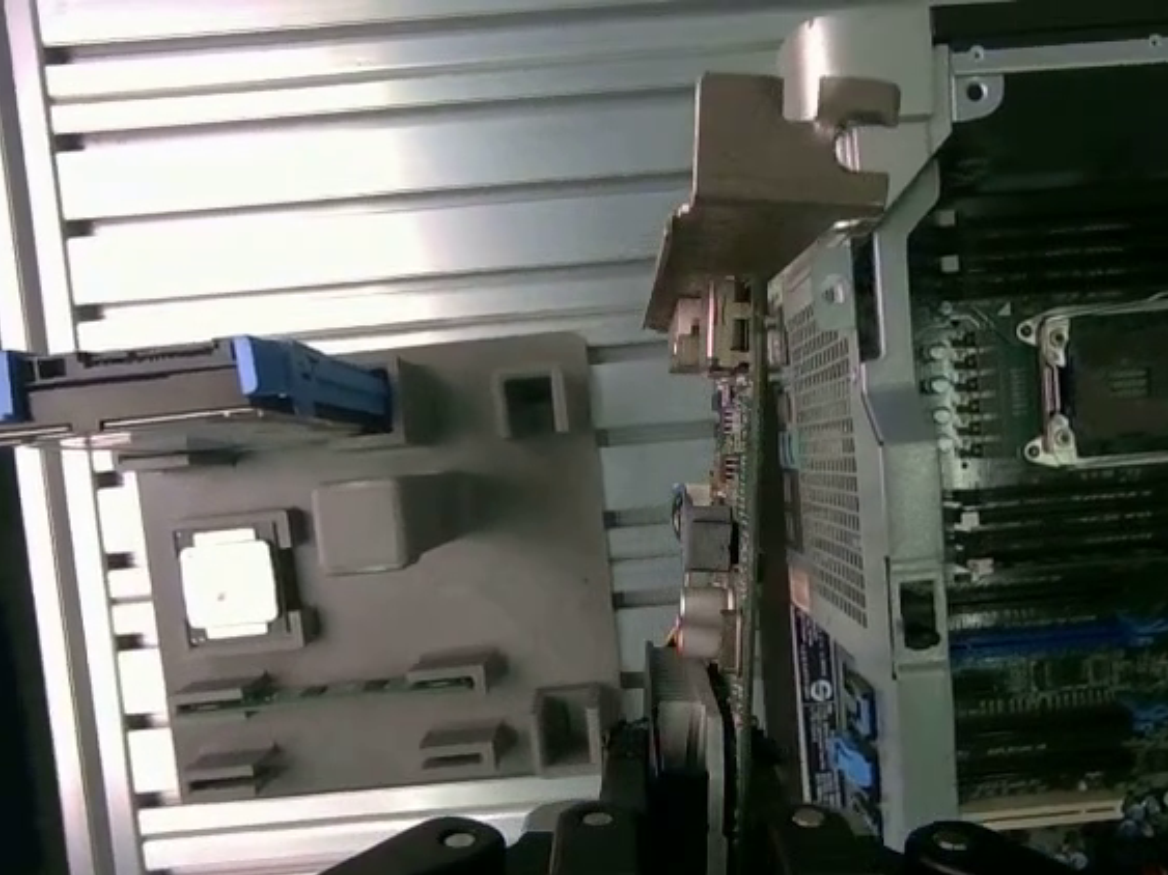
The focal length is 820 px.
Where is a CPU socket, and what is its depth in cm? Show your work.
Location: (1129, 372)
Endpoints: (1119, 305), (1127, 463)
Apparent span = √((1127 − 1119)² + (463 − 305)²) = 158 px
Physical span ≈ 7.3 cm
Distance = focal length × physical span ÷ apparent span = 820 × 7.3 ÷ 158 = 37.9 cm
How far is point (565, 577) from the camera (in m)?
0.394
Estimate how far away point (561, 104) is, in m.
0.385
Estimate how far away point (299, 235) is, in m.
0.388
